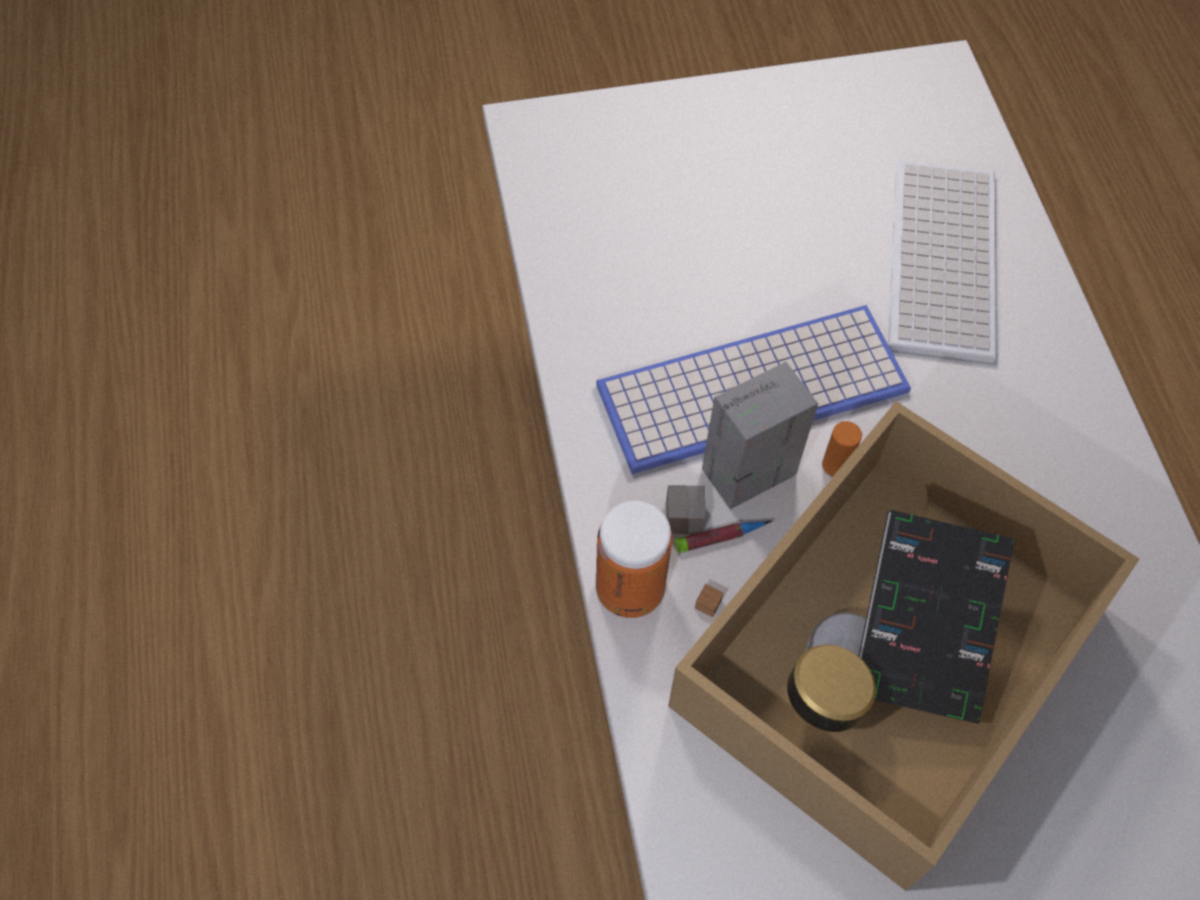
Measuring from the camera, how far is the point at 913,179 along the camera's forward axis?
5.711 ft

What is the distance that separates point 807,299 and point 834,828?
66.6cm

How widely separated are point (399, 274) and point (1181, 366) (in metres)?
1.48

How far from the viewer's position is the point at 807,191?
1.75 metres

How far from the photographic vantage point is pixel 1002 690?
141.2 centimetres

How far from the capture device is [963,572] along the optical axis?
54.41 inches

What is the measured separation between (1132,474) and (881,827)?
0.58 m

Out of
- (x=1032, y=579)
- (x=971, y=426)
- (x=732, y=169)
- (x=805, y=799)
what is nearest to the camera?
(x=805, y=799)

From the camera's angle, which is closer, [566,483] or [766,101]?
[566,483]

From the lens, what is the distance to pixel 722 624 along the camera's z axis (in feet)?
4.33

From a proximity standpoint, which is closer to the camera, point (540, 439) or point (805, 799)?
point (805, 799)

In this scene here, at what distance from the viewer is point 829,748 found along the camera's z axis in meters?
1.38

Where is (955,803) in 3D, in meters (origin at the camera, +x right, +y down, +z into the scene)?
(0.353, 0.351, 1.304)

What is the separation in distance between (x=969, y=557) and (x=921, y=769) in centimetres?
22.6

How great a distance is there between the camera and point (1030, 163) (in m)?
2.67

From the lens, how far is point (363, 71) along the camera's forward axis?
9.084 ft

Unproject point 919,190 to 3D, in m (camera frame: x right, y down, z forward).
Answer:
(0.421, -0.342, 1.732)
